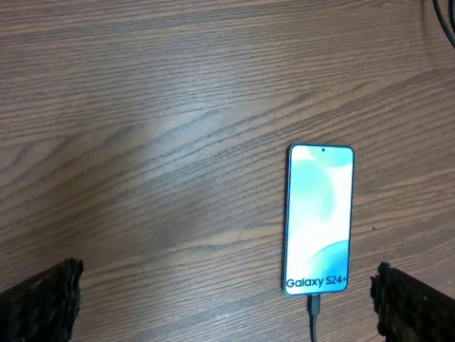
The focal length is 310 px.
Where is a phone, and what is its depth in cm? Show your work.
Location: (320, 162)
Edge pixels: (314, 294), (321, 146)
Apparent size = √((321 − 314)² + (294 − 146)²) = 148 px
Real size ≈ 15.6 cm
Distance from the camera = focal length × real size / apparent size = 310 × 15.6 / 148 = 32.7 cm
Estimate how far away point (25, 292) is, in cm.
7.3
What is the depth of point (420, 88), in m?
0.359
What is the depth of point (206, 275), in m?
0.304
